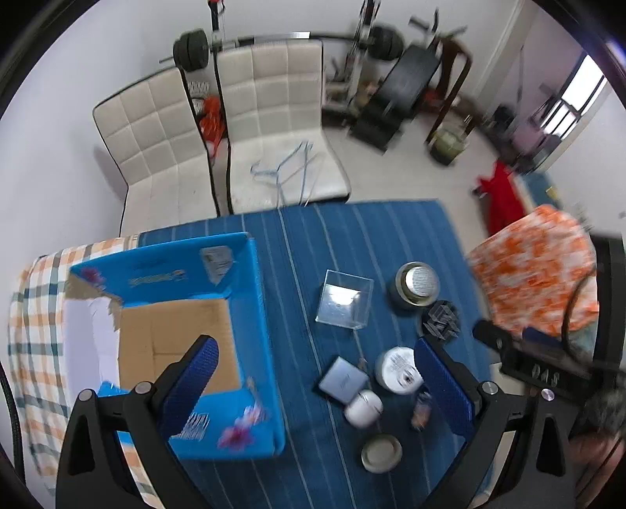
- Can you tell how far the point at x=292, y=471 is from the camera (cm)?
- ~25.7cm
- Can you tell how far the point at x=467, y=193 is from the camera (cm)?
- ~144.0cm
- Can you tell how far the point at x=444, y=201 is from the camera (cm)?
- ~138.0cm
